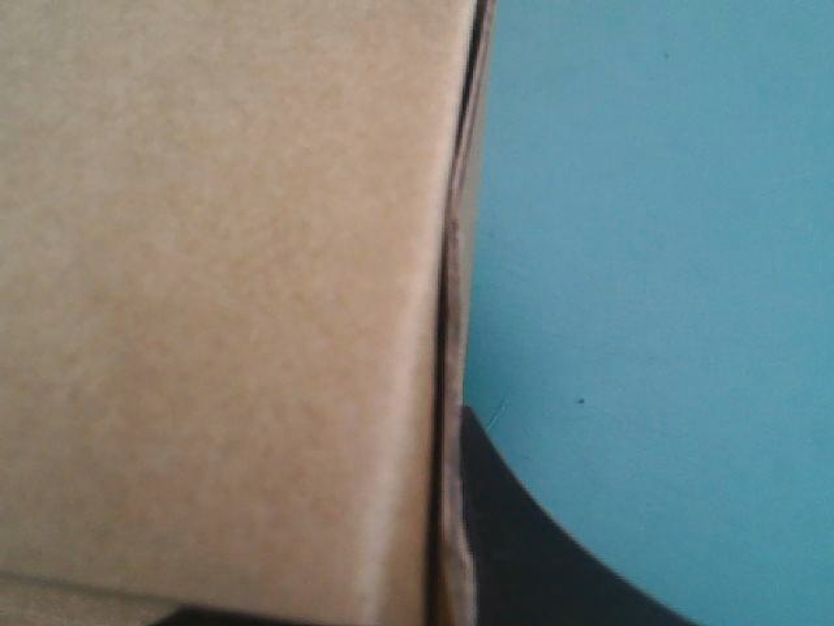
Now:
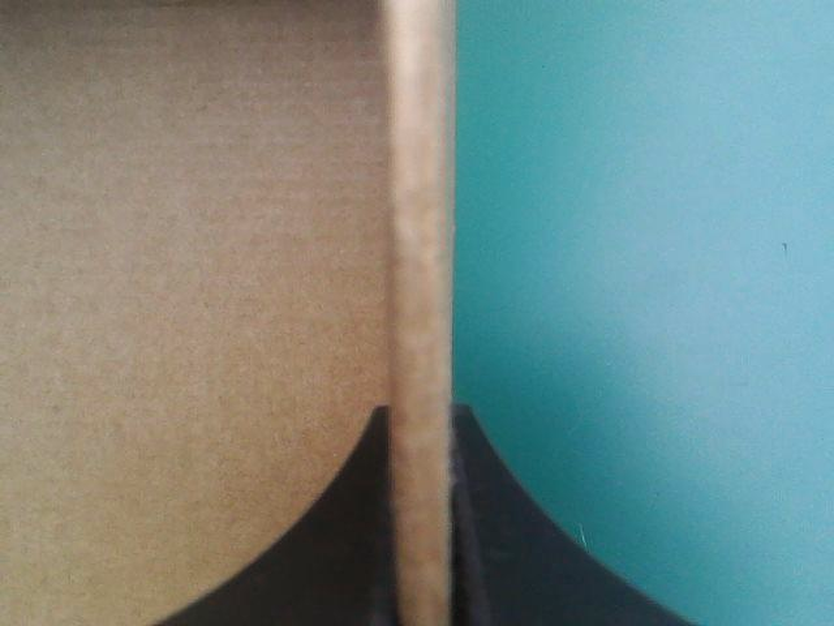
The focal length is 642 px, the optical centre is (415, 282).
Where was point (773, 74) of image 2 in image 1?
out of view
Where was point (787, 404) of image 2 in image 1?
[638, 201]
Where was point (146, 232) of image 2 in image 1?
out of view
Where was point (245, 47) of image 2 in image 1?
out of view
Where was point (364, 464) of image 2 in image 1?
on the gripper
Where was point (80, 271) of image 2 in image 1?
out of view
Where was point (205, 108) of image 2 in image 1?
out of view
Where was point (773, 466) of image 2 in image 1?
[617, 252]
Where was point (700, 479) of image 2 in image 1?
[557, 261]
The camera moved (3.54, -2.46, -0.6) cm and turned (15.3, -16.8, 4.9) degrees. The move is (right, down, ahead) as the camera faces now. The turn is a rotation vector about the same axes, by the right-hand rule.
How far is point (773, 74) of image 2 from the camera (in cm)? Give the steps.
In image 1: out of view, so can't triangulate
Depth by eye ≈ 32.0 cm
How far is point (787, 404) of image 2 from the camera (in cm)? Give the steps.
In image 1: (638, 201)
Lens distortion: small
Without the rotation = (638, 201) rotated by (-15.3, 16.8, -4.9) degrees = (879, 344)
Disparity in x = 879 − 787 = 92 px
Pixels from centre = 879 − 415 = 464 px
Depth = (focal length × move right − pixels from centre × move ahead) ÷ disparity = (642 × 3.54 − 464 × (-0.6)) ÷ 92 = (2272.68 − (-278.4)) ÷ 92 = 2551.08 ÷ 92 = 27.7 cm
